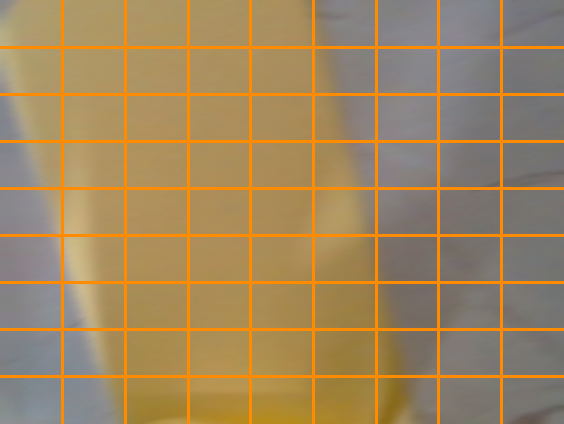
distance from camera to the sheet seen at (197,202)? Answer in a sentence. Seen from the camera, the sheet seen at (197,202) lies at a depth of 10.9 centimetres.
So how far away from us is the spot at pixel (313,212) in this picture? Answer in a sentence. Looking through the camera, the spot at pixel (313,212) is about 8.9 centimetres away.
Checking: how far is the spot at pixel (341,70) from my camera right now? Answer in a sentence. From the viewpoint of this photo, the spot at pixel (341,70) is 8.1 centimetres away.
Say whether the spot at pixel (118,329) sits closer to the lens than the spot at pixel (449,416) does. No.
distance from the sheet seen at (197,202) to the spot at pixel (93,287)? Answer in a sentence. Between the sheet seen at (197,202) and the spot at pixel (93,287), the distance is 5.4 centimetres.
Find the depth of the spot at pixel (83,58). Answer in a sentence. From the lens, the spot at pixel (83,58) is about 12.7 centimetres away.
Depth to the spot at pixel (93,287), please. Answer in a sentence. From the lens, the spot at pixel (93,287) is about 14.5 centimetres away.
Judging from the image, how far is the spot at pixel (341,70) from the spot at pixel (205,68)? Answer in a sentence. Going straight from the spot at pixel (341,70) to the spot at pixel (205,68) covers 3.0 centimetres.
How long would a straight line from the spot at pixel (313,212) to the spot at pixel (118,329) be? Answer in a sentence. The estimated distance from the spot at pixel (118,329) to the spot at pixel (313,212) is 7.6 centimetres.
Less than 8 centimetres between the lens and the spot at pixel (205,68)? No.
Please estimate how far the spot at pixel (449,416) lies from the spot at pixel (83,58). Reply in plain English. Straight-line distance, the spot at pixel (449,416) to the spot at pixel (83,58): 10.7 centimetres.
